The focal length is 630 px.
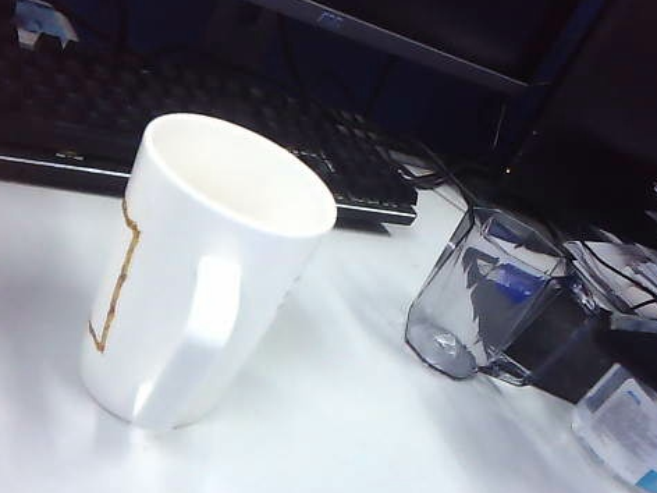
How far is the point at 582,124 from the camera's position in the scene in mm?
720

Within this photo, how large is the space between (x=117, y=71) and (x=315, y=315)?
9.20 inches

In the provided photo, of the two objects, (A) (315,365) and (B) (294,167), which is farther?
(A) (315,365)

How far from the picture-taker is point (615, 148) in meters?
0.747

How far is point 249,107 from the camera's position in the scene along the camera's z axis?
536 mm

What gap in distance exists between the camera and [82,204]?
40.3 cm

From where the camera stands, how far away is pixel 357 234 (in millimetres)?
556

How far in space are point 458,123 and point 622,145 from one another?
193 mm

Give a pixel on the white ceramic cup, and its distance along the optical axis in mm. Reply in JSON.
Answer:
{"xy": [203, 269], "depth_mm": 228}

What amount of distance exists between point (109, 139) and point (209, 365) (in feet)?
0.766

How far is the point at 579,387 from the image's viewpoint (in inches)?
19.16

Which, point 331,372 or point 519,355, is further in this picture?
point 519,355

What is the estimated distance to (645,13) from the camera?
0.655 metres

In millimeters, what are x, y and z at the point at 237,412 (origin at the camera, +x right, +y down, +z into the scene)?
(-46, 84, 317)

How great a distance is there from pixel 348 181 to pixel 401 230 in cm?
10.2

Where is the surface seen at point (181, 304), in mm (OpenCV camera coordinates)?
(-56, 22, 241)

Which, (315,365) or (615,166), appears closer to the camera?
(315,365)

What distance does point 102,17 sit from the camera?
0.569 metres
